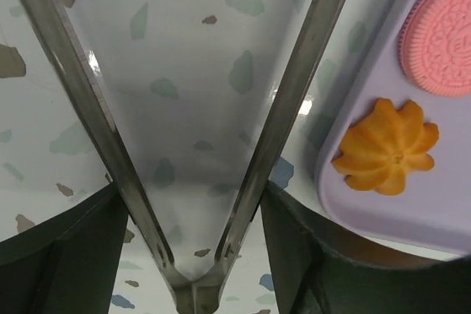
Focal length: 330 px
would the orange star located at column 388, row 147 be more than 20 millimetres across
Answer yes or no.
Yes
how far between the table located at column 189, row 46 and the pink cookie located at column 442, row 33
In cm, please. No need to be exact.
Just about 9 centimetres.
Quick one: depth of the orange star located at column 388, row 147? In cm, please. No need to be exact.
It's about 13 centimetres away.
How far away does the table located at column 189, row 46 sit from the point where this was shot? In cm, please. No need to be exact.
The depth is 12 centimetres.
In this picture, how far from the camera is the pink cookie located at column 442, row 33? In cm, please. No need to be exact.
Its depth is about 11 centimetres.
